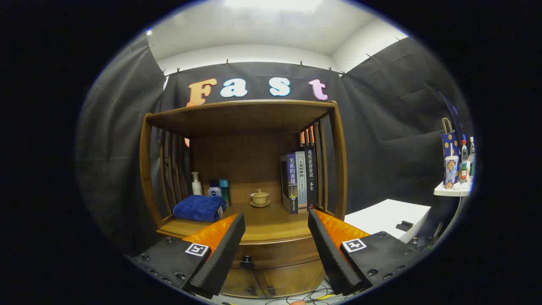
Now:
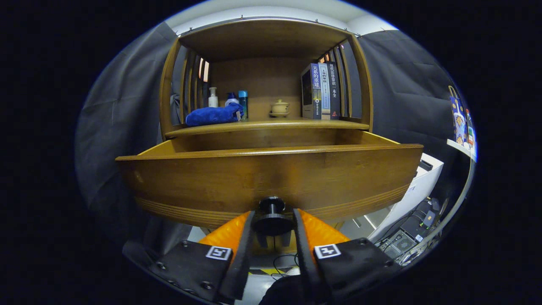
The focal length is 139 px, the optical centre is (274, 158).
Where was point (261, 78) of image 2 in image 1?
[240, 160]
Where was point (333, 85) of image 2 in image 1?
[310, 177]
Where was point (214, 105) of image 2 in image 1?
[198, 191]
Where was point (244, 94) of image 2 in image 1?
[225, 183]
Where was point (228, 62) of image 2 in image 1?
[208, 139]
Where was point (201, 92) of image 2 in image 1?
[183, 178]
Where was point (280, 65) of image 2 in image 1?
[259, 144]
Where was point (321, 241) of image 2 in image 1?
on the gripper
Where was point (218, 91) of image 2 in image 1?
[200, 174]
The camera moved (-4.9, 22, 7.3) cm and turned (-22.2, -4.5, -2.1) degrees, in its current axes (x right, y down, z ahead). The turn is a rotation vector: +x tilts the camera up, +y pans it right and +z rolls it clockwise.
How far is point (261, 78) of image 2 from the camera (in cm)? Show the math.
Match in image 1: (240, 160)
Lens distortion: too large to triangulate
Depth by eye ~ 62.8 cm
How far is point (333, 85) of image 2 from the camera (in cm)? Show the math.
Match in image 1: (310, 177)
Lens distortion: too large to triangulate
Depth by eye ~ 44.8 cm
